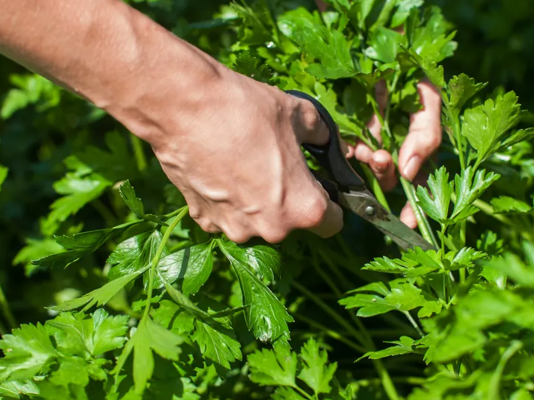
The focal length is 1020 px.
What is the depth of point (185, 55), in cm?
51.4
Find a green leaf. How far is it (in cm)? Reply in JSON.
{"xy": [257, 290], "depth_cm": 56.6}
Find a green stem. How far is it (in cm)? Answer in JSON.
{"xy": [377, 364], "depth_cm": 62.8}
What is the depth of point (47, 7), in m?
0.490
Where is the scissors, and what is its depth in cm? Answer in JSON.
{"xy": [355, 186], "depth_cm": 60.2}
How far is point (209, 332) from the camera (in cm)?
54.8
